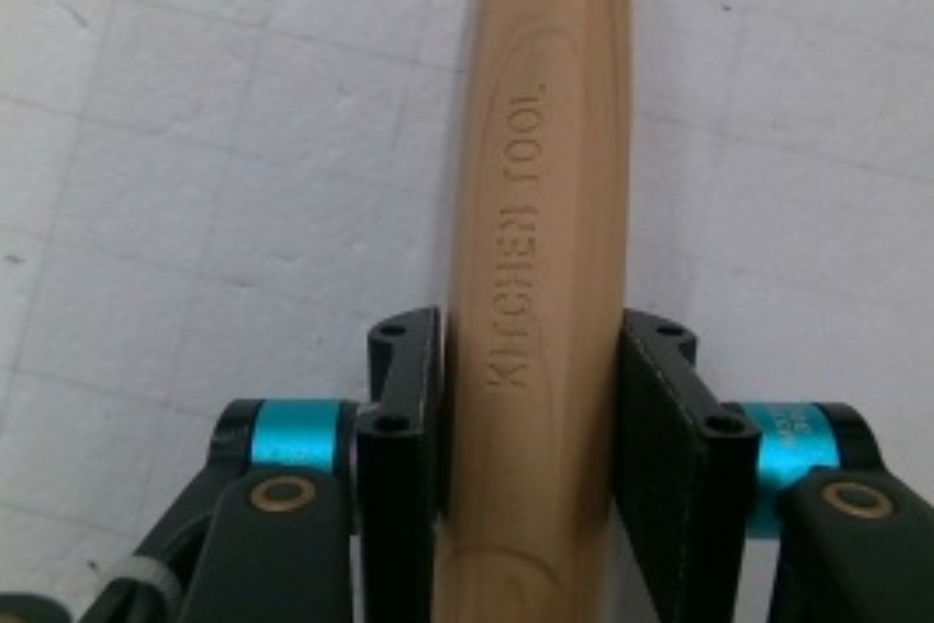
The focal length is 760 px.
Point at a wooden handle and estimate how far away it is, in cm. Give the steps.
Pixel: (540, 208)
Edges: (453, 301), (621, 313)
Span in the image = √((621 - 453)² + (313 - 301)²) = 168 px
Actual span ≈ 1.9 cm
Depth = focal length · actual span / span in the image = 760 · 1.9 / 168 = 8.6 cm
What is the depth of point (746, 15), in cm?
11.6
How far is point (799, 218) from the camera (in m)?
0.114
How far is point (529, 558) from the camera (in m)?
0.079
